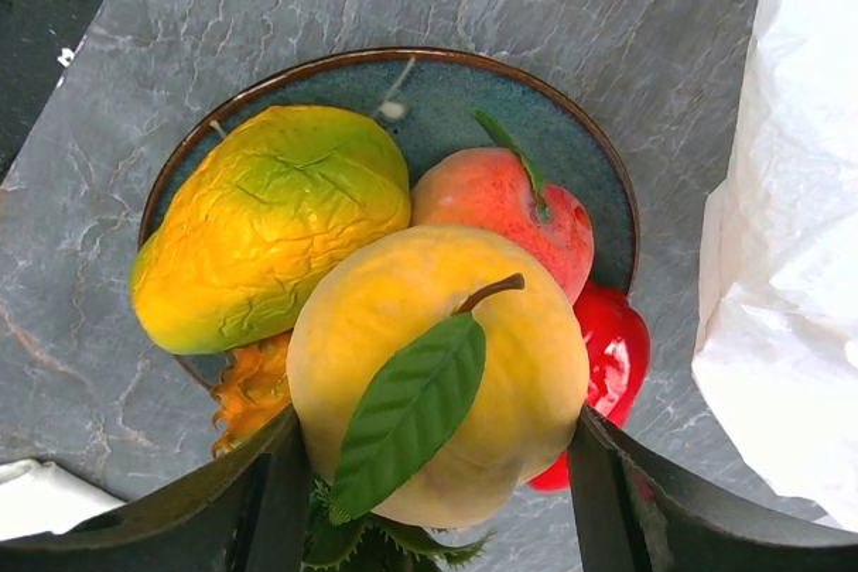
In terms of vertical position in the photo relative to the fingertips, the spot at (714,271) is further up.
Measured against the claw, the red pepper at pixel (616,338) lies right.
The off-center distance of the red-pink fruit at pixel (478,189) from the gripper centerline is 1.1 cm to the right.
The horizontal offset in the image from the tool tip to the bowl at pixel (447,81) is 0.2 cm to the right.
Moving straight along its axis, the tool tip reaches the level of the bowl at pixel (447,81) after 10.3 cm.
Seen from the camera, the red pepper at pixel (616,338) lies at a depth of 21.7 cm.
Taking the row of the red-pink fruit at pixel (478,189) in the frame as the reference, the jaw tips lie below it.
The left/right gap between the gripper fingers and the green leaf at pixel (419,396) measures 0.4 cm to the left.
